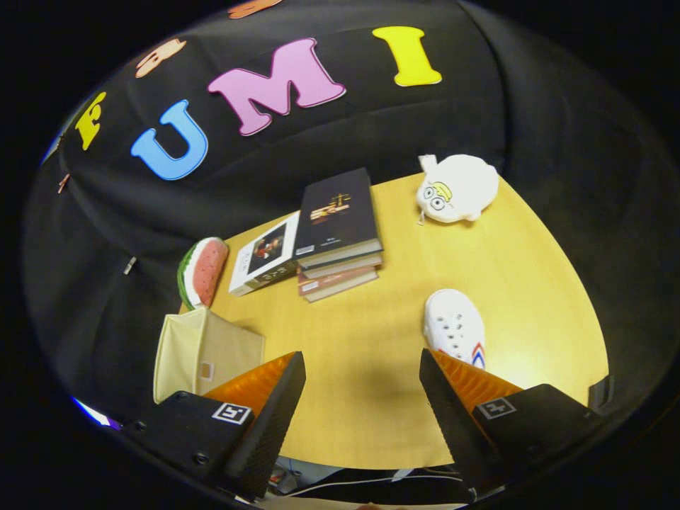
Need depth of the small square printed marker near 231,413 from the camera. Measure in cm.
Looks like 6.2 cm.

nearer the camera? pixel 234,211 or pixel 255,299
Pixel 255,299 is closer.

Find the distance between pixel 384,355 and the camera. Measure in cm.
Looks like 36.6 cm.

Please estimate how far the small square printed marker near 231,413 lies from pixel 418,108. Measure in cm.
They're about 86.2 cm apart.

